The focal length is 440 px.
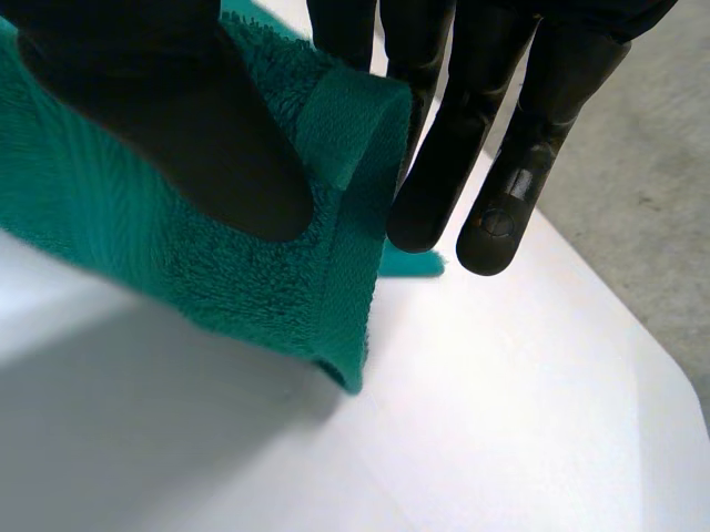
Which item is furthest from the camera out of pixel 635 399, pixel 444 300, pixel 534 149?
pixel 635 399

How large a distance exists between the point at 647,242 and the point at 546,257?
0.18 meters

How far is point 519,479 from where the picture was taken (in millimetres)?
237

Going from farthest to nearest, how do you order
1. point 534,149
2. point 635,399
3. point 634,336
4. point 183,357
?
point 634,336, point 635,399, point 183,357, point 534,149

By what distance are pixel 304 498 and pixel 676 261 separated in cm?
61.3

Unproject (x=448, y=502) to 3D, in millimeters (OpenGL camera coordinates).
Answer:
(44, -109, -197)

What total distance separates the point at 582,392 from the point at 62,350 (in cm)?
35.8

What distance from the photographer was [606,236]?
0.60 meters

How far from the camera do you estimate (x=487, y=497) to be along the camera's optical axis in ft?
0.70

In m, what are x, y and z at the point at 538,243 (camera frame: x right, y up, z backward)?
(0.229, 0.023, -0.532)

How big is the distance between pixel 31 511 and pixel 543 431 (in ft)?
0.88

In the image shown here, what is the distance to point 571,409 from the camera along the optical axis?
0.32 metres

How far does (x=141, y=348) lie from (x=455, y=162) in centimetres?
12.4

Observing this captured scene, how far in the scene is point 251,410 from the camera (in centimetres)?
16.6

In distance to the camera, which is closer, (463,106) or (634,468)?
(463,106)

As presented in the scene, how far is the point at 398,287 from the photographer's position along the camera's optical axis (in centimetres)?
27.8

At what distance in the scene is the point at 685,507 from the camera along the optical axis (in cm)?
35.3

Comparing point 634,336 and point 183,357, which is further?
point 634,336

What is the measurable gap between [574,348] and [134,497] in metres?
0.37

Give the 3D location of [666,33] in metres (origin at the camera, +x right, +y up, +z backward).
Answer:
(0.369, 0.268, -0.507)

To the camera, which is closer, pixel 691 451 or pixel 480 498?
pixel 480 498

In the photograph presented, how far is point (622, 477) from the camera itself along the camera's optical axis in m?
0.31

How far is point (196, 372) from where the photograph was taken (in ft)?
0.53
